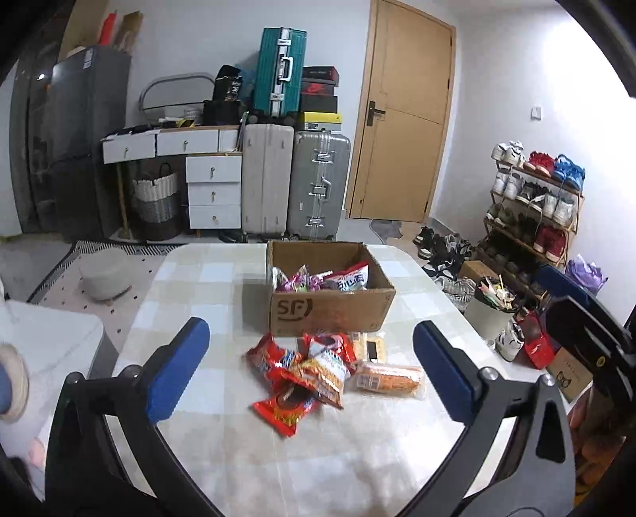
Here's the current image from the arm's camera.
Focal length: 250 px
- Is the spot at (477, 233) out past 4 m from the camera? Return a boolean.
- False
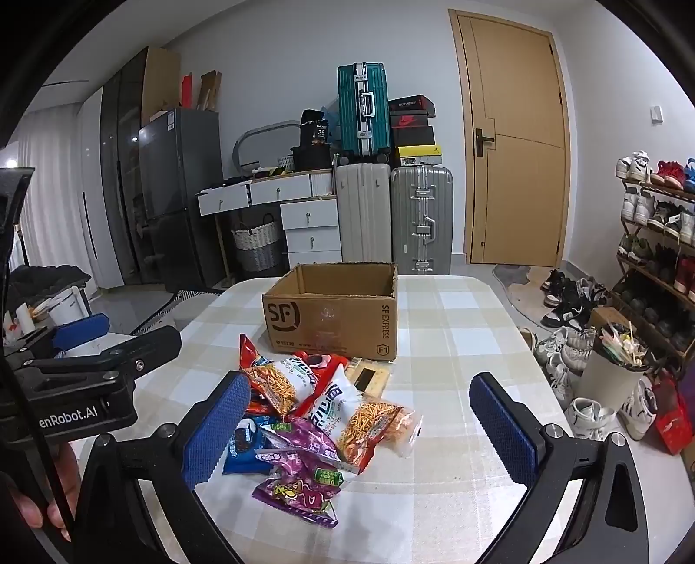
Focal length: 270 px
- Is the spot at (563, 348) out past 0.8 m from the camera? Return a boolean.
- True
